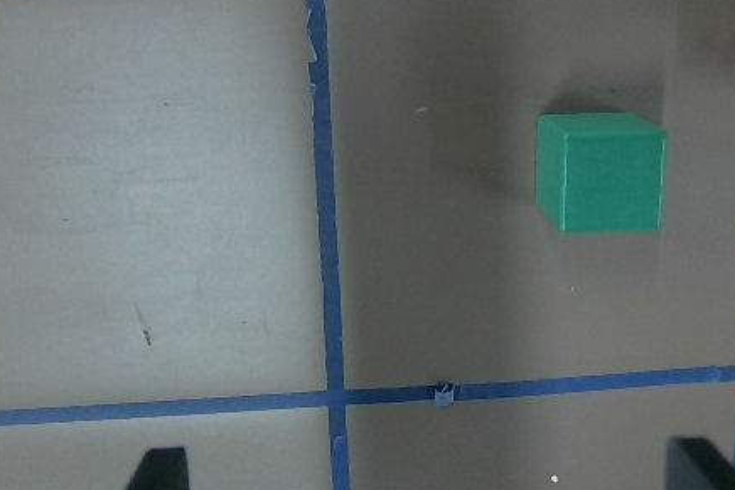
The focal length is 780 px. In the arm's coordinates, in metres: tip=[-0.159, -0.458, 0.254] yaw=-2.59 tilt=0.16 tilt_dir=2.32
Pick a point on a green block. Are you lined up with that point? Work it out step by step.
Green block: at (600, 160)
Spot straight below the gripper: (367, 160)
Gap right in the picture ≈ 0.110 m
Gap up in the picture ≈ 0.009 m
Picture right, in the arm's axes = (cos(yaw), sin(yaw)) = (cos(-2.59), sin(-2.59)) = (-0.852, -0.524)
Picture up, in the arm's axes = (-sin(yaw), cos(yaw)) = (0.524, -0.852)
Move = gap right × picture right + gap up × picture up = 0.110 × (-0.852, -0.524) + 0.009 × (0.524, -0.852) = (-0.089, -0.065) m
Goal = tip + move = (-0.159, -0.458) + (-0.089, -0.065) = (-0.248, -0.523) m
Length of the move = √((-0.089)² + (-0.065)²) = 0.110 m
Lined up (within 0.02 m)? 0.110 ≥ 0.02, so no
